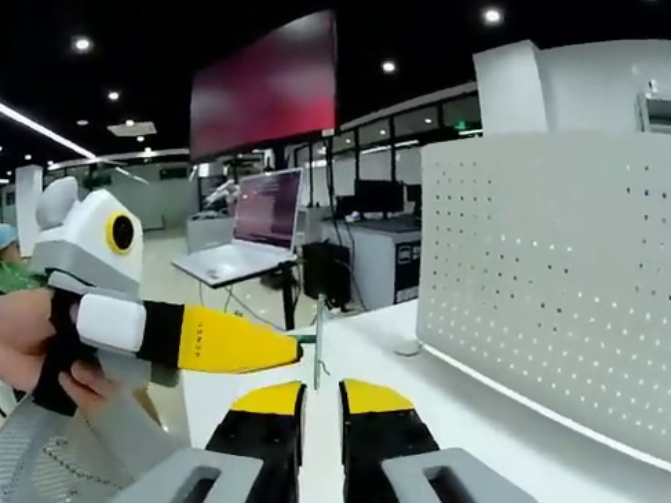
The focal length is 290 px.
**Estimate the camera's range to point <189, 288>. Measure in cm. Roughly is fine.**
314

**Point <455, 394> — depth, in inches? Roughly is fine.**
15

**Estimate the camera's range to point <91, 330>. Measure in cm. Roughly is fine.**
8

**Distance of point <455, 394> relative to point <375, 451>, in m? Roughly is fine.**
0.39

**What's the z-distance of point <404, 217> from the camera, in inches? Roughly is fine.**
129

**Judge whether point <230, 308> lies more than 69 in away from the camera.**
Yes.

